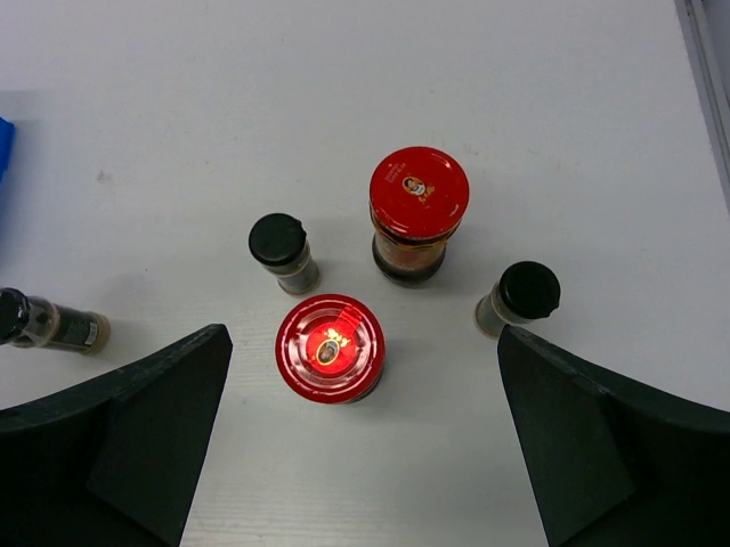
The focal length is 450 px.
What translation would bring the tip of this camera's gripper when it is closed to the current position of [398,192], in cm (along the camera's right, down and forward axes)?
(2.4, -7.3, 14.3)

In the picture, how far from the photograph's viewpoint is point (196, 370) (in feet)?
0.399

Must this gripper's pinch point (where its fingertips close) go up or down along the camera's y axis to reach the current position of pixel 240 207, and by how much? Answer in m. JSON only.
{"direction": "up", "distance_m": 0.083}

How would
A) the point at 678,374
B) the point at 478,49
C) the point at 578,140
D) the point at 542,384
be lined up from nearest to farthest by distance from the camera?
the point at 542,384 → the point at 678,374 → the point at 578,140 → the point at 478,49

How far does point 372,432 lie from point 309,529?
0.090 meters

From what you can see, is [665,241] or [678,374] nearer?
[678,374]

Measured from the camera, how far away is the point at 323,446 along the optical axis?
0.375m

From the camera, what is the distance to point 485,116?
459 mm

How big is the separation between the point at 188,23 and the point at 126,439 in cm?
54.8

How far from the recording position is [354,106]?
18.43 inches

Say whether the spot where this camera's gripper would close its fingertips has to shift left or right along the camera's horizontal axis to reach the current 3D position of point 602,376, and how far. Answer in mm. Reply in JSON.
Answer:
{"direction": "right", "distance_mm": 52}

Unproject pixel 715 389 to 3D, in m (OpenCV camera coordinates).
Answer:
(0.301, 0.100, 0.377)

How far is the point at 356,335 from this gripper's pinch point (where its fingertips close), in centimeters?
12.1

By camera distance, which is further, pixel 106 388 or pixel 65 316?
pixel 65 316

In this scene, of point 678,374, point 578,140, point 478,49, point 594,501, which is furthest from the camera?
point 478,49

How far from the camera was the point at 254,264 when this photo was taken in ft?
1.387

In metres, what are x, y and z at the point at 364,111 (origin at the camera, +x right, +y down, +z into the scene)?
(0.004, -0.167, 0.466)

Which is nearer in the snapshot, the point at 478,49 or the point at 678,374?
the point at 678,374

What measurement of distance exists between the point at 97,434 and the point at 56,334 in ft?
1.076

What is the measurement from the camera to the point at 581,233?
0.420 meters

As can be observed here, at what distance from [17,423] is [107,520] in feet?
0.092

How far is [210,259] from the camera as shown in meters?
0.426

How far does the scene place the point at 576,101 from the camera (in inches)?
18.14

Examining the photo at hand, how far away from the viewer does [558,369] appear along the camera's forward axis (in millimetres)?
102

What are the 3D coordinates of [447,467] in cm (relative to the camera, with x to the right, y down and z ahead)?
(7.1, 16.1, 36.7)

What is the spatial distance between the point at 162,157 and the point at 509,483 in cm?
44.5

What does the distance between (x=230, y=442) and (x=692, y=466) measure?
373 millimetres
